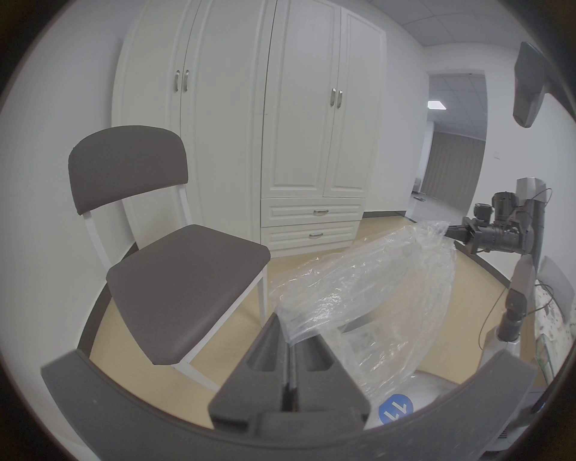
(1) The point at (336,214) — depth? Use a full sentence.
Solution: The distance between the lens and the point at (336,214) is 1071 mm.
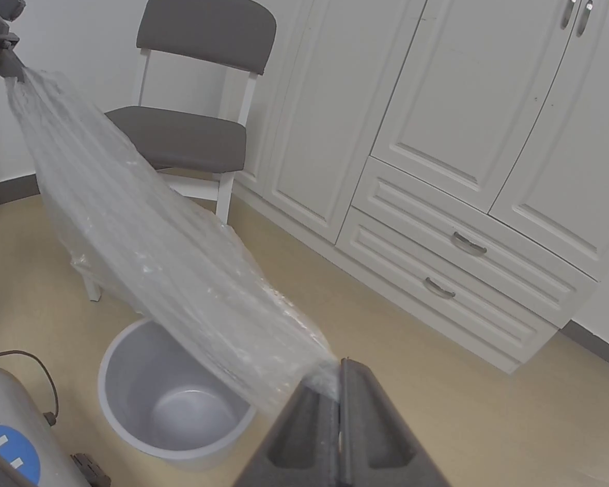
(2) The point at (280,237) — depth? Use a full sentence.
Solution: The distance between the lens and the point at (280,237) is 1118 mm.
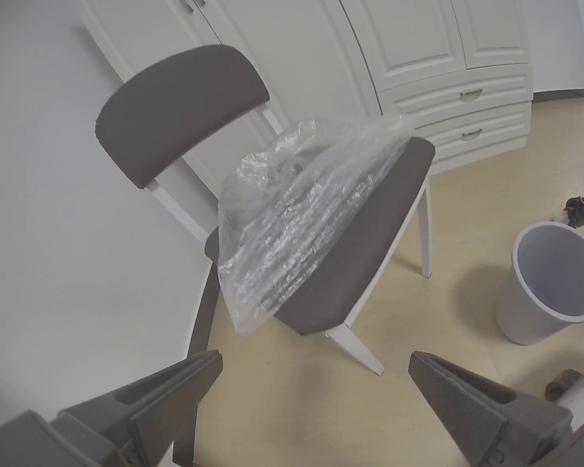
(3) The point at (326,304) — depth? Use a full sentence.
Solution: The distance between the lens and the point at (326,304) is 189 mm.
